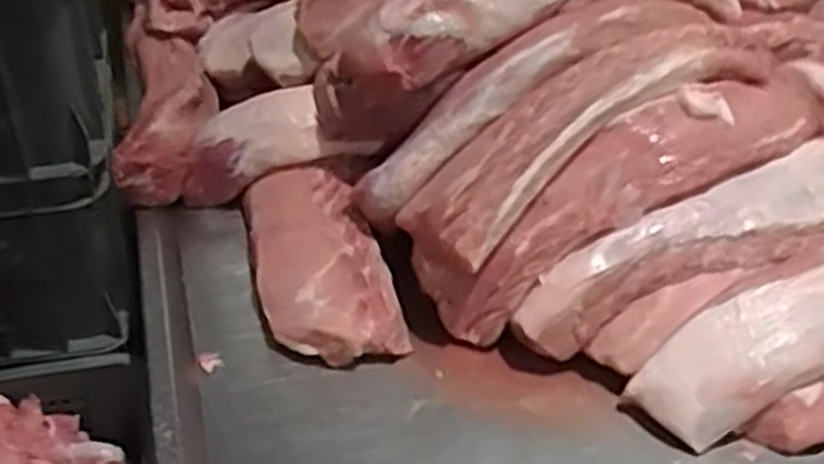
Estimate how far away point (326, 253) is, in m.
1.040
